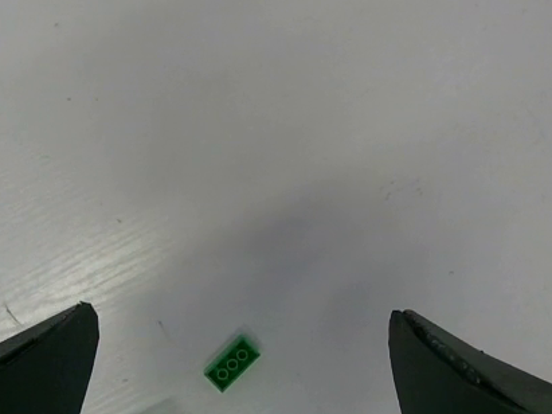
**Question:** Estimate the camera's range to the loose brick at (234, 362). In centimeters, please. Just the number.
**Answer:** 30.4

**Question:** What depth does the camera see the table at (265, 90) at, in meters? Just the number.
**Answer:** 0.333

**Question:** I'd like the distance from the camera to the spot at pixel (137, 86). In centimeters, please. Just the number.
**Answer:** 31.9

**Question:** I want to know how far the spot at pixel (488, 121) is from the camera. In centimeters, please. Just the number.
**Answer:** 36.0

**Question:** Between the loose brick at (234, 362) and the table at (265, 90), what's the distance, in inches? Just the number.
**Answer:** 6.6

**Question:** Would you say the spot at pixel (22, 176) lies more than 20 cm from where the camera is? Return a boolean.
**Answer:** True

